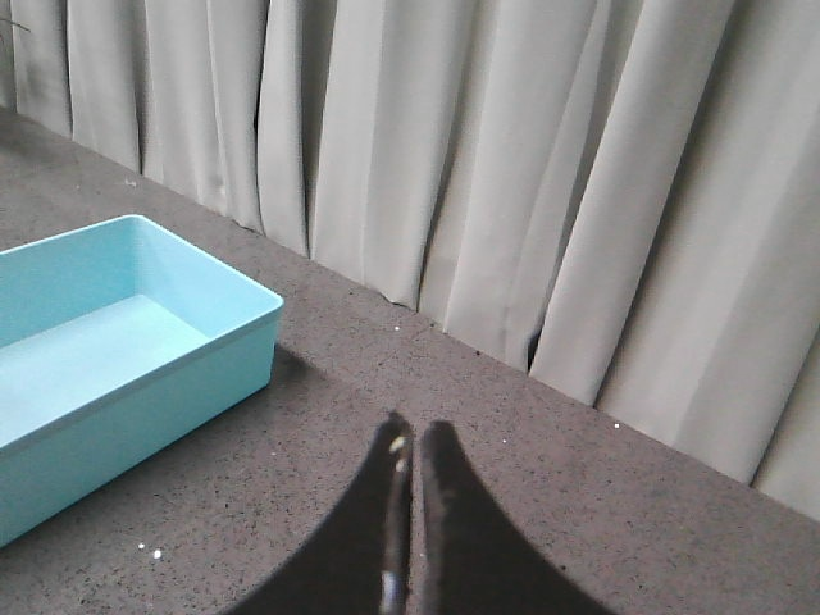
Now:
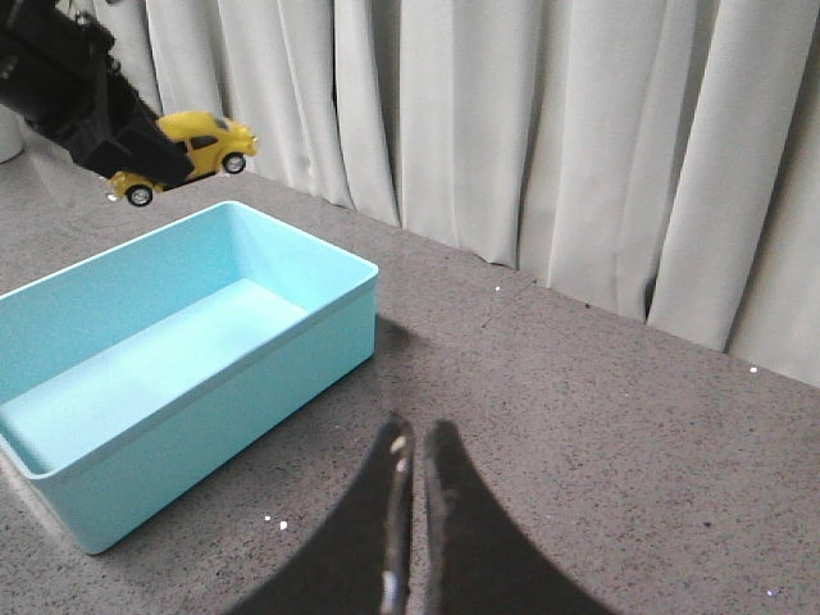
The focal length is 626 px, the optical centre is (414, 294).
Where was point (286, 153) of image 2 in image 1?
[199, 169]
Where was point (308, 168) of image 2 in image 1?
[220, 188]
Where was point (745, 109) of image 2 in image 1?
[625, 196]
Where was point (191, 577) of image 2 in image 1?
[53, 604]
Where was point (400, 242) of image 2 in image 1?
[306, 273]
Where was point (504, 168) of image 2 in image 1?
[413, 216]
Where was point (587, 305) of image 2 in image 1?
[478, 352]
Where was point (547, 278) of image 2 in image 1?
[444, 323]
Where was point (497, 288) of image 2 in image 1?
[396, 328]
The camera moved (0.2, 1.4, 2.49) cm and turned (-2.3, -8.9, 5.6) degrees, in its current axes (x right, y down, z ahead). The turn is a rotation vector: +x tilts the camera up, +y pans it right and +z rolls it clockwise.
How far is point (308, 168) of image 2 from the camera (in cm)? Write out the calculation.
Match in image 1: (220, 188)
Lens distortion: small
With the camera's turn undone = (220, 188) rotated by (2.3, 8.9, -5.6) degrees = (311, 181)
Parallax in y = 181 - 168 = 13 px
Pixels from centre = 181 - 294 = -113 px
Depth = (focal length * move down - pixels from centre * move ahead) / parallax = (626 * 1.4 - (-113) * 2.49) / 13 = (876.4 - (-281.37)) / 13 = 1157.77 / 13 = 89.1 cm
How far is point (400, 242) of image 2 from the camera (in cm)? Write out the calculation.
Match in image 1: (306, 273)
Lens distortion: small
With the camera's turn undone = (306, 273) rotated by (2.3, 8.9, -5.6) degrees = (401, 254)
Parallax in y = 254 - 242 = 12 px
Pixels from centre = 254 - 294 = -40 px
Depth = (focal length * move down - pixels from centre * move ahead) / parallax = (626 * 1.4 - (-40) * 2.49) / 12 = (876.4 - (-99.6)) / 12 = 976 / 12 = 81.3 cm
